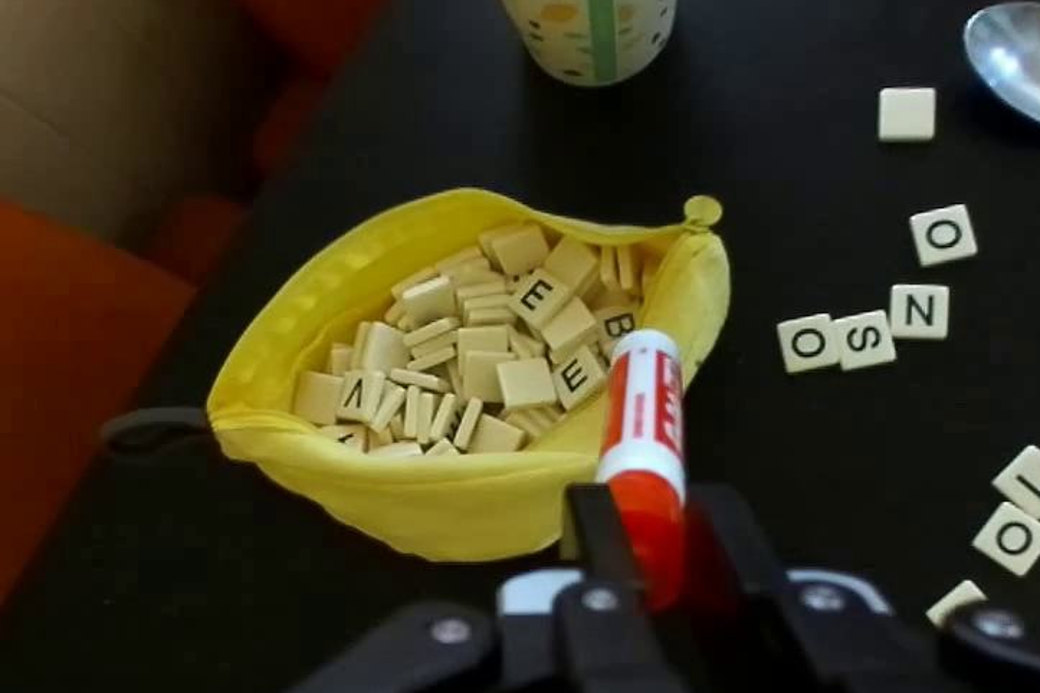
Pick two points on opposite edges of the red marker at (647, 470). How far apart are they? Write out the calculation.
Actual size ≈ 1.5 cm
Opposite edges: (597, 470), (683, 470)
Size in the image = 683 − 597 = 86 px
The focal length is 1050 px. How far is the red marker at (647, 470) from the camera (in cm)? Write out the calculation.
Depth = focal length × actual size ÷ size in the image = 1050 × 1.5 ÷ 86 = 18.3 cm
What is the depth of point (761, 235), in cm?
39.8
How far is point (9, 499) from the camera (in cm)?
61.3
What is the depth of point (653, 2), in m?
0.36
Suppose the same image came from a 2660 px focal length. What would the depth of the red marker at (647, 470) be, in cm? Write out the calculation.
Depth = focal length × actual size ÷ size in the image = 2660 × 1.5 ÷ 86 = 46.4 cm
